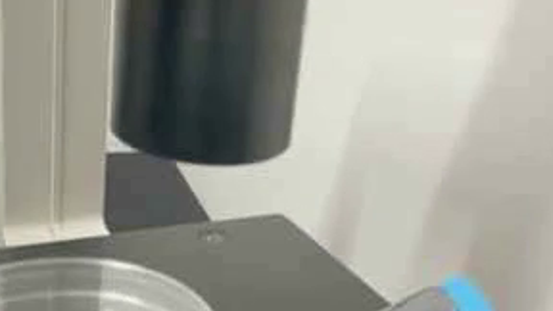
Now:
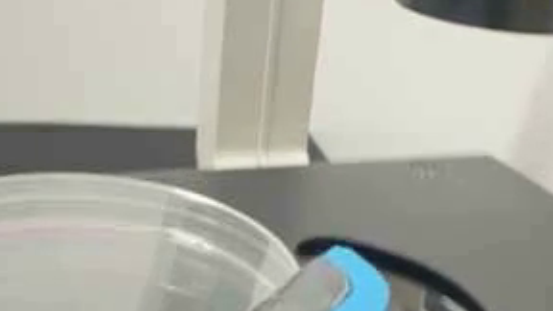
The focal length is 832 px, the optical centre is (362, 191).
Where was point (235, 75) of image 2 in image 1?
[25, 153]
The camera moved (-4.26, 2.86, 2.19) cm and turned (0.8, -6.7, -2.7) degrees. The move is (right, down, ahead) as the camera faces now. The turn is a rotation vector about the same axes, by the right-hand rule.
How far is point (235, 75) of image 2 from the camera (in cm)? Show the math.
Match in image 1: (25, 153)
Lens distortion: small
With the camera's turn undone = (25, 153) rotated by (-0.8, 6.7, 2.7) degrees = (136, 153)
Disparity in x = 136 − 235 = -99 px
Pixels from centre = 136 − 362 = -226 px
Depth = (focal length × move right − pixels from centre × move ahead) ÷ disparity = (832 × (-4.26) − (-226) × 2.19) ÷ (-99) = (-3544.32 − (-494.94)) ÷ (-99) = -3049.38 ÷ (-99) = 30.8 cm
